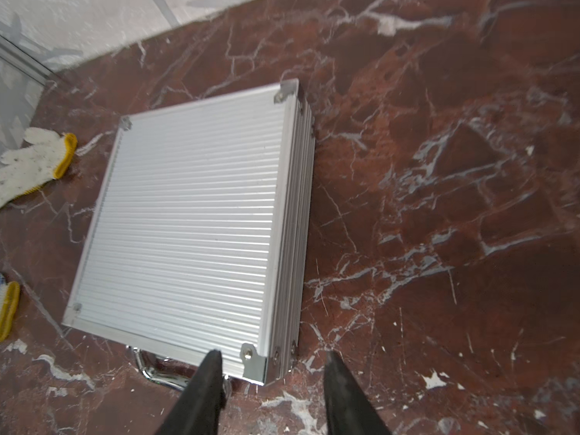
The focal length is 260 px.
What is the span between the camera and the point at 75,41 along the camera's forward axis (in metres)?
0.475

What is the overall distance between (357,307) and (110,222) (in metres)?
0.233

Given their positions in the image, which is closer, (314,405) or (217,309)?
(217,309)

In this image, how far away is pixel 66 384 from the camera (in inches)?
11.02

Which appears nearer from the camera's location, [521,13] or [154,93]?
[521,13]

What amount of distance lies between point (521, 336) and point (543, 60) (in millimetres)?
192

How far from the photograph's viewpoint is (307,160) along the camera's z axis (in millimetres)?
235

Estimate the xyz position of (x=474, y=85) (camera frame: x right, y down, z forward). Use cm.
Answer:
(15.0, -10.2, 22.5)

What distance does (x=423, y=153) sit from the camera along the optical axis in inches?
8.82

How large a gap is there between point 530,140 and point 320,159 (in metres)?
0.154

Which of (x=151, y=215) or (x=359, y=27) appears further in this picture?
(x=359, y=27)

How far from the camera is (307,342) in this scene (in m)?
0.213

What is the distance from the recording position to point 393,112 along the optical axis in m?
0.241

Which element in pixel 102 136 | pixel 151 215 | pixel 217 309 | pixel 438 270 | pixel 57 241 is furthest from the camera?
pixel 102 136

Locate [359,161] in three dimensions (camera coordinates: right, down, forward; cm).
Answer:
(6.2, -4.7, 23.9)

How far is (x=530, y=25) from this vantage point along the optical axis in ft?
0.735

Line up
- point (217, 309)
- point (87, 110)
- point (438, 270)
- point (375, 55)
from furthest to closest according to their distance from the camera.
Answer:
point (87, 110) > point (375, 55) > point (438, 270) > point (217, 309)

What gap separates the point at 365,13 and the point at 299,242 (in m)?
0.243

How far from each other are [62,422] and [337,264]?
0.341 meters

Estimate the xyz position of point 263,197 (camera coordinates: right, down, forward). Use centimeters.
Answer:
(-2.0, -1.4, 18.8)

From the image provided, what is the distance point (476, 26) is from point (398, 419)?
30.0 cm

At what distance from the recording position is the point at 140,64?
1.321ft

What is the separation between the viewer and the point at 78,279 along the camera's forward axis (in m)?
0.229
